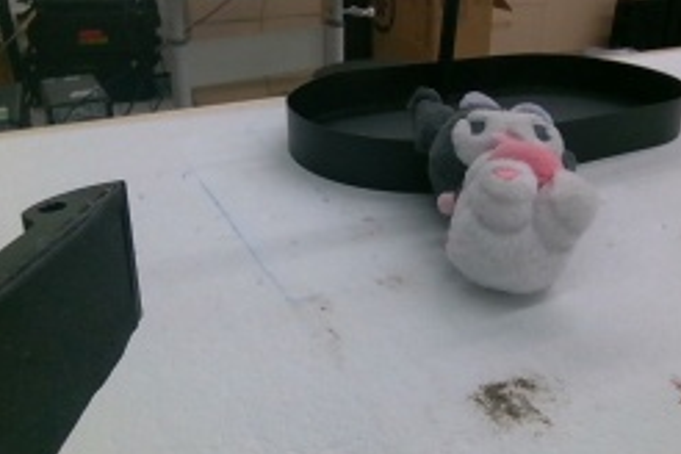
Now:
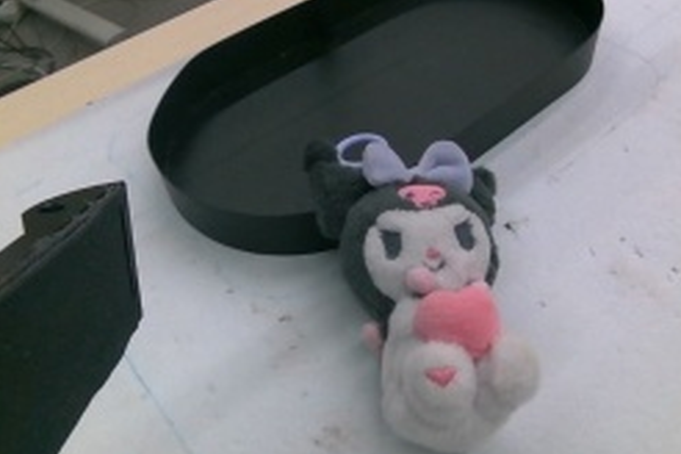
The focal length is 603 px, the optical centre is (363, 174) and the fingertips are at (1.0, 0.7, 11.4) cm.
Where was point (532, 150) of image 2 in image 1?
[614, 170]
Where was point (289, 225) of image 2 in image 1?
[388, 152]
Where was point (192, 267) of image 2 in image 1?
[296, 185]
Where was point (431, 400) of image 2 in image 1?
[495, 188]
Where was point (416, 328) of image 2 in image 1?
[488, 158]
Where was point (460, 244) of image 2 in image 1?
[537, 136]
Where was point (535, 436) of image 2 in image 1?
[590, 311]
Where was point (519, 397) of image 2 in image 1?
[575, 212]
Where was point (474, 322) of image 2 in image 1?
[541, 156]
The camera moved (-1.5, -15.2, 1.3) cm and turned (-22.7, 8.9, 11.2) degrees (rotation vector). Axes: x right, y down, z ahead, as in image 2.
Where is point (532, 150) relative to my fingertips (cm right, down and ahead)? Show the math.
Same point in image 1: (614, 170)
Lens distortion: small
Corrected for the turn = (614, 170) rotated by (22.7, -8.9, -11.2) degrees = (499, -119)
Disparity in y = -119 - 150 = -269 px
Pixels from centre = -119 - 174 = -293 px
Depth = (focal length * move down - pixels from centre * move ahead) / disparity = (603 * (-15.2) - (-293) * 1.3) / (-269) = (-9165.6 - (-380.9)) / (-269) = -8784.7 / (-269) = 32.7 cm
Right of the camera = (x - centre x) * depth / focal length = (532 - 363) * 32.7 / 603 = 9.2 cm
Down from the camera = (y - centre y) * depth / focal length = (150 - 174) * 32.7 / 603 = -1.3 cm
Offset = (right, down, depth) - fingertips = (9.2, -1.3, 32.7) - (1.0, 0.7, 11.4) = (8.2, -2.0, 21.3) cm
Would closing now pinch that exact spot? no
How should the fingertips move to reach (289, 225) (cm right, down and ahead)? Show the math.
Same point in image 1: (388, 152)
Lens distortion: small
Corrected for the turn = (388, 152) rotated by (22.7, -8.9, -11.2) degrees = (260, -100)
Disparity in y = -100 - 225 = -325 px
Pixels from centre = -100 - 174 = -274 px
Depth = (focal length * move down - pixels from centre * move ahead) / disparity = (603 * (-15.2) - (-274) * 1.3) / (-325) = (-9165.6 - (-356.2)) / (-325) = -8809.4 / (-325) = 27.1 cm
Right of the camera = (x - centre x) * depth / focal length = (289 - 363) * 27.1 / 603 = -3.3 cm
Down from the camera = (y - centre y) * depth / focal length = (225 - 174) * 27.1 / 603 = 2.3 cm
Offset = (right, down, depth) - fingertips = (-3.3, 2.3, 27.1) - (1.0, 0.7, 11.4) = (-4.3, 1.6, 15.7) cm
Would closing now pinch that exact spot? no
